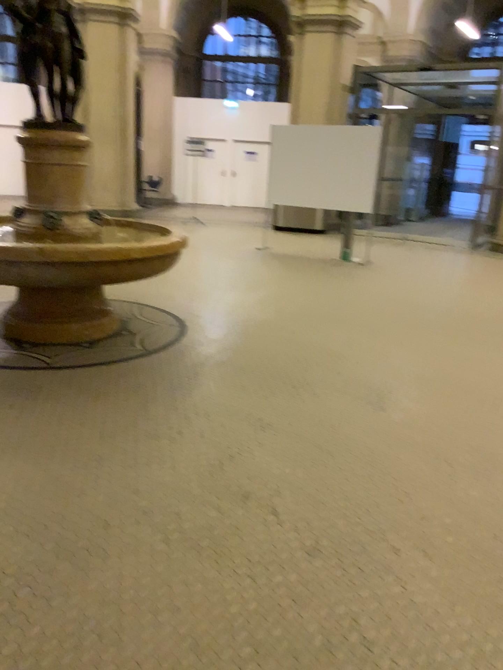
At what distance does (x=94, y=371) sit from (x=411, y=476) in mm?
2114

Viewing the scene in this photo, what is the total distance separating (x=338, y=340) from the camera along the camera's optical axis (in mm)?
4566

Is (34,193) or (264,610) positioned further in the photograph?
(34,193)

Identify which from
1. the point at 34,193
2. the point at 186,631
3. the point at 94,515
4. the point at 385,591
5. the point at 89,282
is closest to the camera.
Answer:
the point at 186,631

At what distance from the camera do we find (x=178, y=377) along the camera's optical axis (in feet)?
12.0

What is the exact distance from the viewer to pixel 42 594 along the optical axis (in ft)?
5.84

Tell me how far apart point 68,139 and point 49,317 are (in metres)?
1.30

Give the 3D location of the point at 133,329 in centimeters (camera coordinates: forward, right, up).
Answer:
(447, -94, -2)

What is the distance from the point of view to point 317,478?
2531 mm

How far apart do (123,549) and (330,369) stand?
2.24 metres

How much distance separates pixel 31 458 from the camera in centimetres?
257

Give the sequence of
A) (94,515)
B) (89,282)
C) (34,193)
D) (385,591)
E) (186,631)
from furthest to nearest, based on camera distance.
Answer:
(34,193)
(89,282)
(94,515)
(385,591)
(186,631)

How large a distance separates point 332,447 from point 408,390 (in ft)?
3.43

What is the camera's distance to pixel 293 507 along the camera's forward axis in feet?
7.57

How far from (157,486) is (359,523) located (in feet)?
2.81

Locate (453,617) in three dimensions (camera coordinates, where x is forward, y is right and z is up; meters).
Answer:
(1.79, 0.65, -0.93)

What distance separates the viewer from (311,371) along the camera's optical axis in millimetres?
3855

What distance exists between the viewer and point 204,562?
6.43ft

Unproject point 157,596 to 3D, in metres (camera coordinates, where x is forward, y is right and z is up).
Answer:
(1.79, -0.30, -0.87)

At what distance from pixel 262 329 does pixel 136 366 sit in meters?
1.28

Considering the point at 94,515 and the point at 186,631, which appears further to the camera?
the point at 94,515

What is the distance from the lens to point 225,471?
100 inches

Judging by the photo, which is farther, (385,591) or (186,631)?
(385,591)
